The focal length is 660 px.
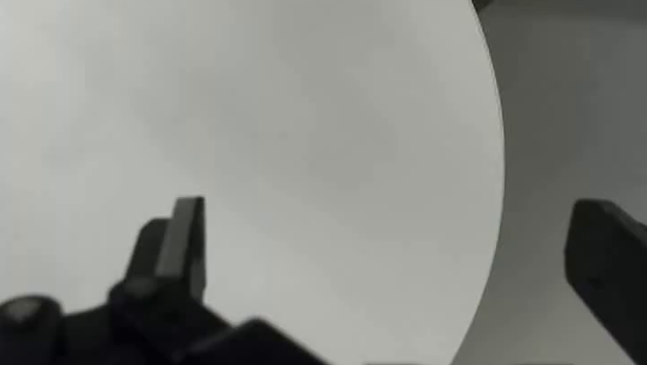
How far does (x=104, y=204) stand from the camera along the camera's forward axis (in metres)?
0.464

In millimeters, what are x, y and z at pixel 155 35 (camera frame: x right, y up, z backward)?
(-108, 94, -414)

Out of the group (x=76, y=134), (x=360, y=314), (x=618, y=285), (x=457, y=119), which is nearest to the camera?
(x=618, y=285)

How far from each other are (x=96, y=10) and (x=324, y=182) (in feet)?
0.695

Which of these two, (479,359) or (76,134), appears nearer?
(76,134)

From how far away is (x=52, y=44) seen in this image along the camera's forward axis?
39.7cm

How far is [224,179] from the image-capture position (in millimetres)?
483

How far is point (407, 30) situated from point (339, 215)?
15.6 cm

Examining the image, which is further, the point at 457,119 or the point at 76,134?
the point at 457,119

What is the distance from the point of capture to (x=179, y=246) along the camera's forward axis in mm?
131

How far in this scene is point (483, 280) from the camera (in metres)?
0.635

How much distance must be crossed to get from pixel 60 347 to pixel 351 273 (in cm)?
47.9

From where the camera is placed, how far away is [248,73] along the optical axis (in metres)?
0.446

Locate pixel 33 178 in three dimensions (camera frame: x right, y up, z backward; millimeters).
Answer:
(-198, 3, -438)

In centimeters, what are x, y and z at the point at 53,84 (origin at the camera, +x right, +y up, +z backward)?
(-17.4, 6.3, -41.0)

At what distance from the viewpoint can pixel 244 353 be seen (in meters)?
0.093

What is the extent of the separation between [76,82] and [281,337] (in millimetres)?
362

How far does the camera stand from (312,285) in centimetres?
56.6

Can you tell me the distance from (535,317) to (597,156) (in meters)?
0.233

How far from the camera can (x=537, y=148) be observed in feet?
3.143

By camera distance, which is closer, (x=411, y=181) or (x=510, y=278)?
(x=411, y=181)

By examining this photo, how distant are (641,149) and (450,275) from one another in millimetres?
396

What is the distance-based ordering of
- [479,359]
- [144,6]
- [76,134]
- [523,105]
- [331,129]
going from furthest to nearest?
[523,105], [479,359], [331,129], [76,134], [144,6]
